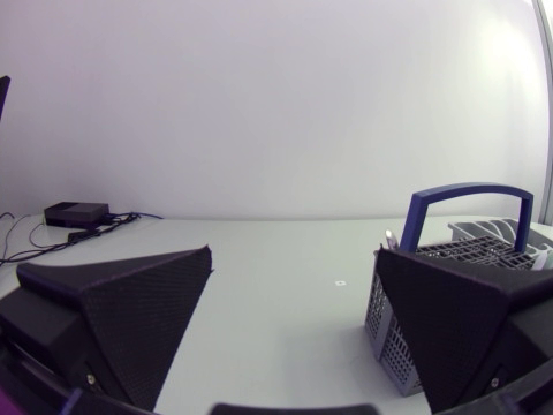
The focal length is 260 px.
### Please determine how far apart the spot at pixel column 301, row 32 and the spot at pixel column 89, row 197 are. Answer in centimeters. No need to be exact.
92 cm.

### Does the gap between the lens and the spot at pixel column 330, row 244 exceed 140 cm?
No.

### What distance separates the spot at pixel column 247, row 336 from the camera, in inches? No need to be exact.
13 in.

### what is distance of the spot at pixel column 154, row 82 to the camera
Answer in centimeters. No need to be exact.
69 cm.

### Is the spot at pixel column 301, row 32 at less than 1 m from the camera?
Yes.

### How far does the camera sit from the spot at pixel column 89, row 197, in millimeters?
778 mm.

